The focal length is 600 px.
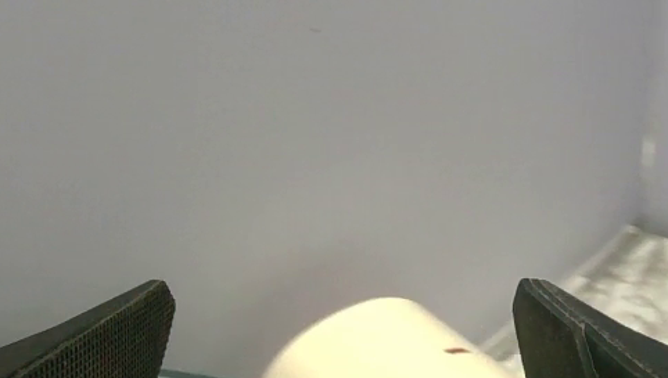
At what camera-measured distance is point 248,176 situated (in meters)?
0.539

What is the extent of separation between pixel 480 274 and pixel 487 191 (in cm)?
11.8

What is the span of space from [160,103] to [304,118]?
0.446 ft

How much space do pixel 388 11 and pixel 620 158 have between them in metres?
0.564

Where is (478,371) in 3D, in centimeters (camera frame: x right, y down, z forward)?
(11.5, 14.5, 46.1)

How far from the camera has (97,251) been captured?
1.559 ft

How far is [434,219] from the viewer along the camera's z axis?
2.316 ft

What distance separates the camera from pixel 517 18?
0.704m

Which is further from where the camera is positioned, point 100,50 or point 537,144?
point 537,144

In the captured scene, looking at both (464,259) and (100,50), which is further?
(464,259)

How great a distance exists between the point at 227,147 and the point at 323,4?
0.497 ft

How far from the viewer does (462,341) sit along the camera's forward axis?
52.1 cm

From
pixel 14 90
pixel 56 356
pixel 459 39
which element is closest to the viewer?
pixel 56 356

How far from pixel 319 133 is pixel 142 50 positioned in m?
0.180

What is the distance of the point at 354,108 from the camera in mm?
589

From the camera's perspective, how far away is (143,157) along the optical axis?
1.570ft

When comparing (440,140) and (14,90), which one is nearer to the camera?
(14,90)

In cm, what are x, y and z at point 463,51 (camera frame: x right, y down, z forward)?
(14.3, -15.0, 66.1)

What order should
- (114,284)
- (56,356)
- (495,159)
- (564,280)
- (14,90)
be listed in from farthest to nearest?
(564,280), (495,159), (114,284), (14,90), (56,356)

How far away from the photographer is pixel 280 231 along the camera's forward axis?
57.6 cm

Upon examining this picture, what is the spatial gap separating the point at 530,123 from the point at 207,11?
462mm

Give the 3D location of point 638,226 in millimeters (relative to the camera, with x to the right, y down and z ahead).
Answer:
(548, 67, 1045)

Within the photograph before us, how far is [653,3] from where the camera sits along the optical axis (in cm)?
88.7
